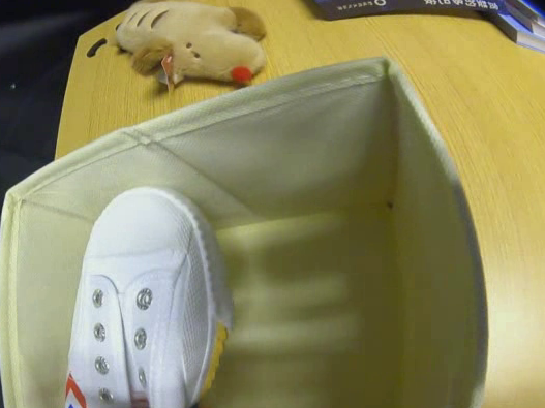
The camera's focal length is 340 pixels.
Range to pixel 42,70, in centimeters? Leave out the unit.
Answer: 59.8
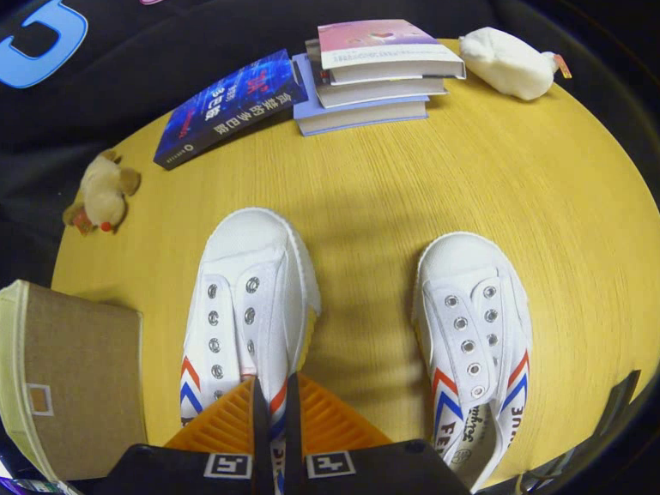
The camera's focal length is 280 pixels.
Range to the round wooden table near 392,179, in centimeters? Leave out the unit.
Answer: 28.0
